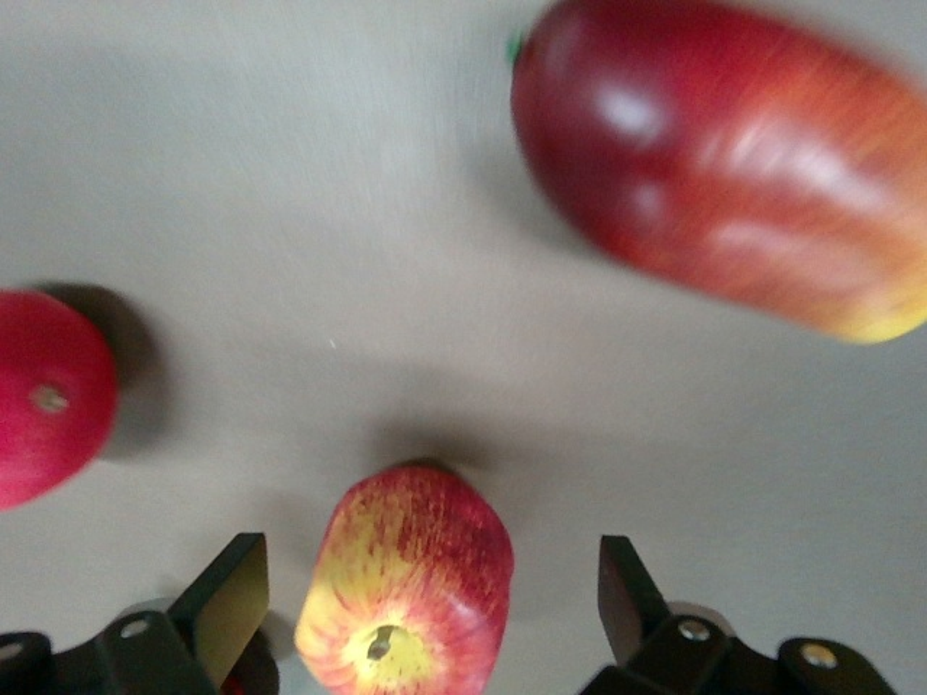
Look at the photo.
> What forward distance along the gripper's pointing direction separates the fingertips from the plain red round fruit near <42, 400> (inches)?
0.4 inches
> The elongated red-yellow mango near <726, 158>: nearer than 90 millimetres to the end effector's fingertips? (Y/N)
N
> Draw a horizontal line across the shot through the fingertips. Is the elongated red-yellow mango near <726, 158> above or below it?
above
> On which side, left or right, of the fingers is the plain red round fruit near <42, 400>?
left
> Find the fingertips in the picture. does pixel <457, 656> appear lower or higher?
lower
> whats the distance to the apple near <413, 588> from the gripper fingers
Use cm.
1.0 centimetres
